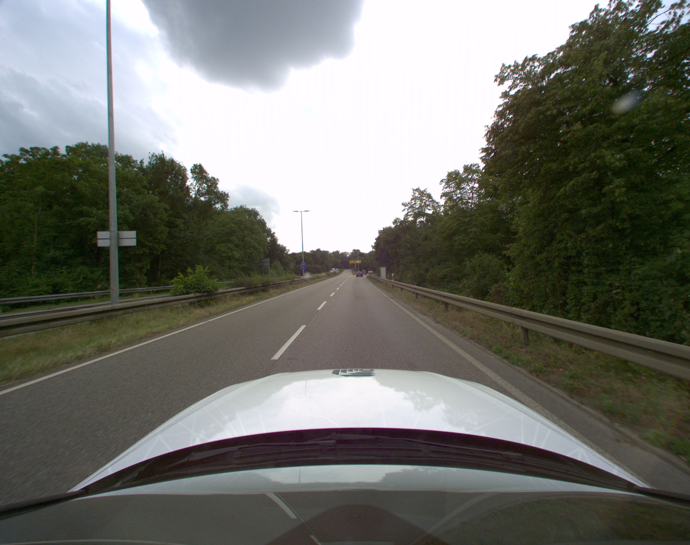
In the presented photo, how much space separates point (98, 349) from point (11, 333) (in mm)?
1365

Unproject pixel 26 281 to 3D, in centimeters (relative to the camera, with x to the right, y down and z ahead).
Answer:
(-2396, 76, 1914)

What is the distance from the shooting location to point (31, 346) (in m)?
4.75

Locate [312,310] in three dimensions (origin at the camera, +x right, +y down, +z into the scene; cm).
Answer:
(-145, 152, 1007)

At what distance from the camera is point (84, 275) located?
21696 millimetres

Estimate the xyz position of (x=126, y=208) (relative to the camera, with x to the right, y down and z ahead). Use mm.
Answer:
(-18982, -5279, 21975)

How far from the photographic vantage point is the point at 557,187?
7943 mm

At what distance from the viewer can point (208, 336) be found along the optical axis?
6.21 metres

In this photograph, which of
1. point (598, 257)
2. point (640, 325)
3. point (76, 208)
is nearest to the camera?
point (640, 325)

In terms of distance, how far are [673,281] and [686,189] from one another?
8.58 ft

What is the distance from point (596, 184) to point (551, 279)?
296cm

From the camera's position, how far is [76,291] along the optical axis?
20635 millimetres

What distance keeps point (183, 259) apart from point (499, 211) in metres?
42.3

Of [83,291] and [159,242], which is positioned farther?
[159,242]

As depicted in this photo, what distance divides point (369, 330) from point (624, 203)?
730 cm

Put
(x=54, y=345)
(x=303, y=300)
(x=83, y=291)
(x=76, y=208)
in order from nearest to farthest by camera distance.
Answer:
(x=54, y=345) < (x=303, y=300) < (x=83, y=291) < (x=76, y=208)

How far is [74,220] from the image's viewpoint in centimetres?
2323

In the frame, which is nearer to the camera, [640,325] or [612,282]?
[640,325]

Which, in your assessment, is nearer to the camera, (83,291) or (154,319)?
(154,319)

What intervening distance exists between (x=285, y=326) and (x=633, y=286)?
867 centimetres

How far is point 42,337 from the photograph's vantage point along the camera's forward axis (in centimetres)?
507

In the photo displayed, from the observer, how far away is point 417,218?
4048cm

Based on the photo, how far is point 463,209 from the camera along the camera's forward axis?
2563cm
